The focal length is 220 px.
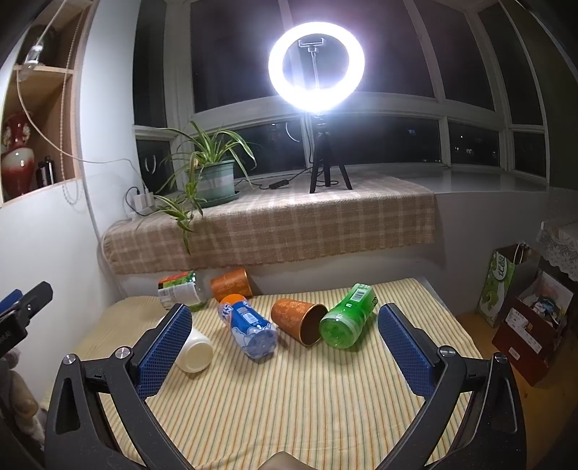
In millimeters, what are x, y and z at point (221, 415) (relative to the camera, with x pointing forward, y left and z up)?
(225, 85, -239)

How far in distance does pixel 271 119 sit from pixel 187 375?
3.815 feet

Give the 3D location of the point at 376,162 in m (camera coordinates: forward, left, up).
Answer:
(1.160, -0.534, 0.452)

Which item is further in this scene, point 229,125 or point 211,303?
point 229,125

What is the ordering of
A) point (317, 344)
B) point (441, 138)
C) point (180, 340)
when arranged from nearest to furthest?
point (180, 340), point (317, 344), point (441, 138)

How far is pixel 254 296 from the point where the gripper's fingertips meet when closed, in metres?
0.389

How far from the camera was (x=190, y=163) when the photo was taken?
0.449m

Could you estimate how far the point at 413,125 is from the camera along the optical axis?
3.449ft

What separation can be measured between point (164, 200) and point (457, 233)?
72.8cm

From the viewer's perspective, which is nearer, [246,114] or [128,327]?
[128,327]

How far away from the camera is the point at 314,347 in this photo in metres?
0.336

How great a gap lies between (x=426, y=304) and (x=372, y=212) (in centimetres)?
22.9

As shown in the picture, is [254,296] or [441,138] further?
[441,138]

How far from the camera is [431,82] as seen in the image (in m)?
0.918

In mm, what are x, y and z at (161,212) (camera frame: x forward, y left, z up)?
(638, 399, 89)

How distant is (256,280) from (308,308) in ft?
0.736

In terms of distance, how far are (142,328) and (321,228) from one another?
1.535 ft

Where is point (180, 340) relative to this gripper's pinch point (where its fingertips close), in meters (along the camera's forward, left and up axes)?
(-0.038, 0.051, -0.012)

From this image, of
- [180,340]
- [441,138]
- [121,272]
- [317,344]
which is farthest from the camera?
[441,138]

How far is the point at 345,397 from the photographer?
0.775ft

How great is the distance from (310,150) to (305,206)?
30.70 inches

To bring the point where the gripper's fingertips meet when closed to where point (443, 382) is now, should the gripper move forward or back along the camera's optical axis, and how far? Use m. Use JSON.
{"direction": "back", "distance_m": 0.083}

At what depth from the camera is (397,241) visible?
0.477m

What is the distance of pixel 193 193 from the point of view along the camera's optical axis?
1.446 ft

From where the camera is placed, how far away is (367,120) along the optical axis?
107.4 centimetres

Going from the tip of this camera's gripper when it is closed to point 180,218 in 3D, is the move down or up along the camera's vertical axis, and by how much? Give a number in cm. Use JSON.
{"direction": "up", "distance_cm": 8.1}

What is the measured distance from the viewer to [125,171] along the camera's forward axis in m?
0.645
